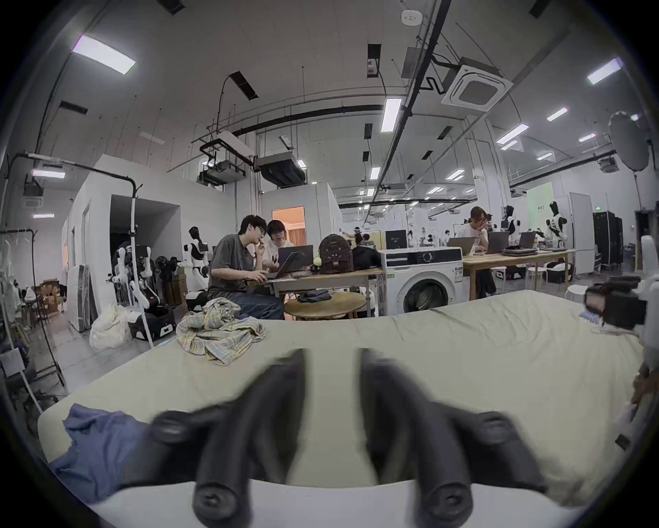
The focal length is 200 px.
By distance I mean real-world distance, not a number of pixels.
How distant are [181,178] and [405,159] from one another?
8.395 meters

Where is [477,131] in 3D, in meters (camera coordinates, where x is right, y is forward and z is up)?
(4.953, 4.289, 4.484)

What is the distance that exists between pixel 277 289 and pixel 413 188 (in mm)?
8214

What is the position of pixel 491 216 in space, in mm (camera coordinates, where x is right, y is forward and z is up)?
(4268, 3917, 1277)

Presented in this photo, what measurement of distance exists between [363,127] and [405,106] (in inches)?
126.29

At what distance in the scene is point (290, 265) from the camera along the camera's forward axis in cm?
140.5

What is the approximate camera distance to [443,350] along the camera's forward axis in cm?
48.1

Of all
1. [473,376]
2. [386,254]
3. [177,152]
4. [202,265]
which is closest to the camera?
[473,376]

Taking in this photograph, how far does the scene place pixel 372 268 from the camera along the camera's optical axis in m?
1.374

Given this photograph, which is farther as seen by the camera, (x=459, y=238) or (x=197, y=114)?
(x=197, y=114)

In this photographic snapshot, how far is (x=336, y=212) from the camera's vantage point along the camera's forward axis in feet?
23.058

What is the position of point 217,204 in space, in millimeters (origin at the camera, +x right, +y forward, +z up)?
(-3285, 4931, 1770)

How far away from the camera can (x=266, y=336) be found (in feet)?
2.380

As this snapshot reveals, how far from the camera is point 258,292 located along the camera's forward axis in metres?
1.569

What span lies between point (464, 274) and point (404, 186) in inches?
300.89

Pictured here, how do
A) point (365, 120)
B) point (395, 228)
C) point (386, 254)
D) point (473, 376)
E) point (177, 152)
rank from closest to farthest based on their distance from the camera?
1. point (473, 376)
2. point (386, 254)
3. point (177, 152)
4. point (365, 120)
5. point (395, 228)

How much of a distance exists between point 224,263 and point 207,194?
460.9cm

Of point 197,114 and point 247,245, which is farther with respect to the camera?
point 197,114

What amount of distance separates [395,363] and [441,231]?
25.877 ft

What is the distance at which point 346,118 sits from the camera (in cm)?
514.5

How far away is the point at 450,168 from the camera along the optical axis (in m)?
6.278

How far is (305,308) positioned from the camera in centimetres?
159.3
